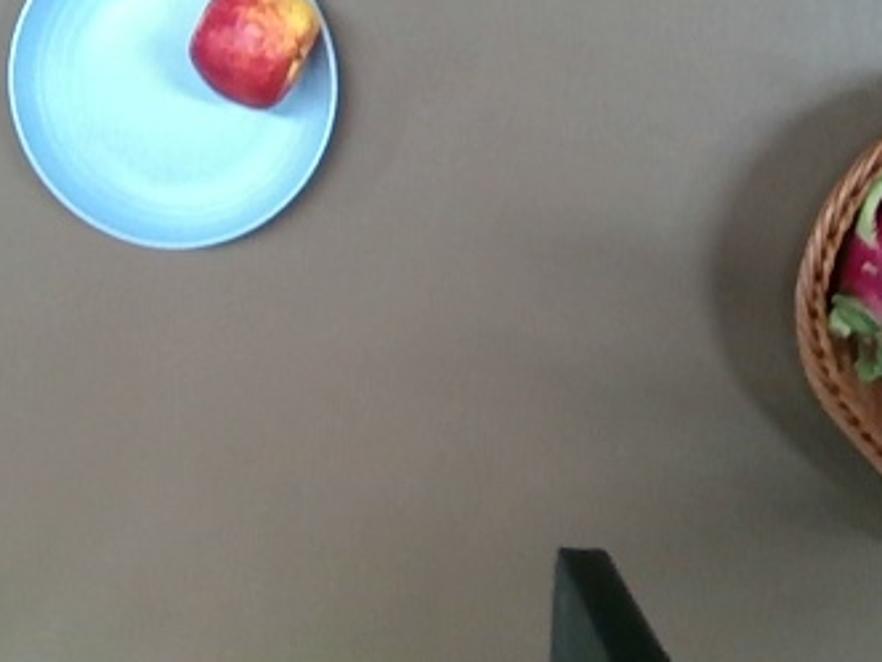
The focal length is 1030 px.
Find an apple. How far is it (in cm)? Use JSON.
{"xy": [259, 33], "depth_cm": 55.9}
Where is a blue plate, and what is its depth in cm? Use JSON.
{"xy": [168, 166], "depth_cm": 64.6}
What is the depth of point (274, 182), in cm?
63.5
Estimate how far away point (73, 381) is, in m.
0.685
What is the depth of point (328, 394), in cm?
67.7
